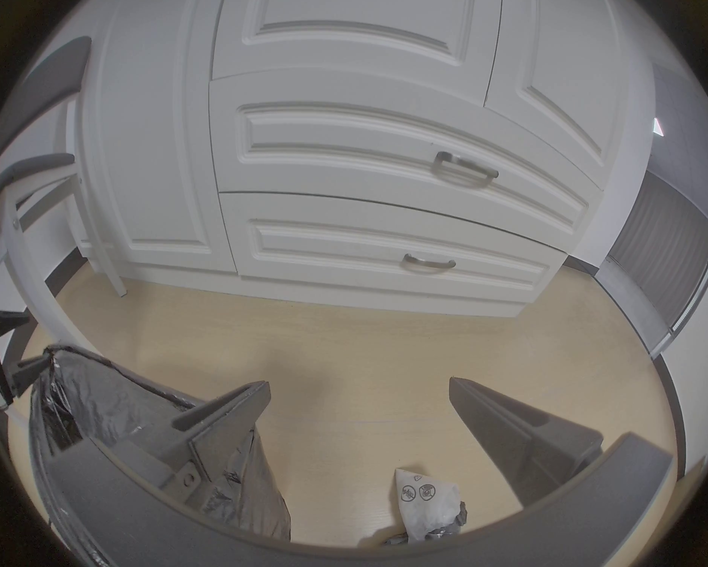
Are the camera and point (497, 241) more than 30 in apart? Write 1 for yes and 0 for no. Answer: 0
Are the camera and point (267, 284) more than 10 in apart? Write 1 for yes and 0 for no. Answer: 1
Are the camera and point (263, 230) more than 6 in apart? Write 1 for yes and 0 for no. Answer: 1
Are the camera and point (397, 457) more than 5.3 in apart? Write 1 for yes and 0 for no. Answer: 1
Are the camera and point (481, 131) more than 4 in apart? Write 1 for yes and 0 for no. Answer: 1
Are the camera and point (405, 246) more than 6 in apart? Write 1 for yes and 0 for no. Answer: 1
